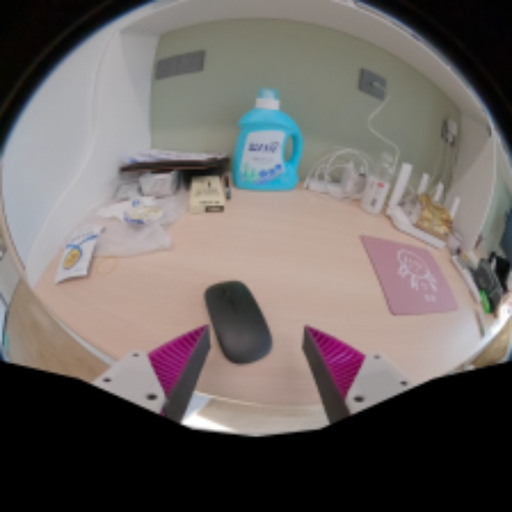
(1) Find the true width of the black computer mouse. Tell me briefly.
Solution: 5 centimetres, roughly.
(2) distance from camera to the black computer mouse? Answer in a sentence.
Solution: I'd estimate 20 centimetres.
